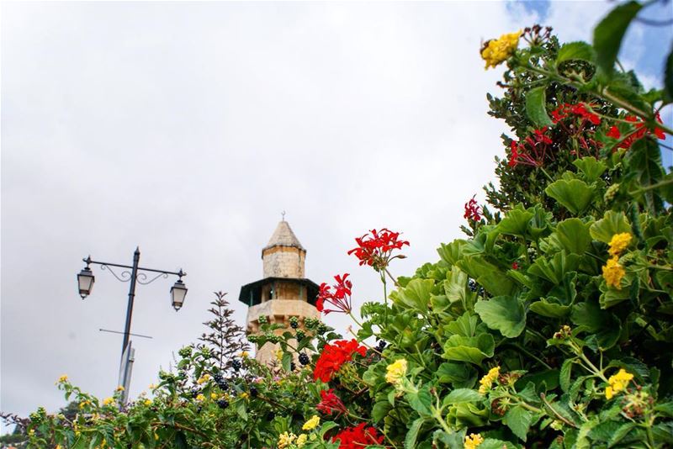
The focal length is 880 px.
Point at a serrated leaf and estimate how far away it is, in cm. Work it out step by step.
Position in the image: (502, 314)
Edge pixels: (477, 303), (525, 325)
Apparent span = sqrt((525 - 477)^2 + (325 - 303)^2) = 53 px
True span: about 6.1 cm
Distance from the camera = focal length * true span / apparent span = 880 * 6.1 / 53 = 101.3 cm
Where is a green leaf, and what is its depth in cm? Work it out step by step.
Position in the image: (647, 171)
Edge pixels: (642, 139), (654, 213)
Apparent span = sqrt((654 - 642)^2 + (213 - 139)^2) = 75 px
True span: about 6.7 cm
Distance from the camera = focal length * true span / apparent span = 880 * 6.7 / 75 = 78.6 cm
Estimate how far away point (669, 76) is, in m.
0.642
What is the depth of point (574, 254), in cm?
98.5
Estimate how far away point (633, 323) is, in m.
0.958
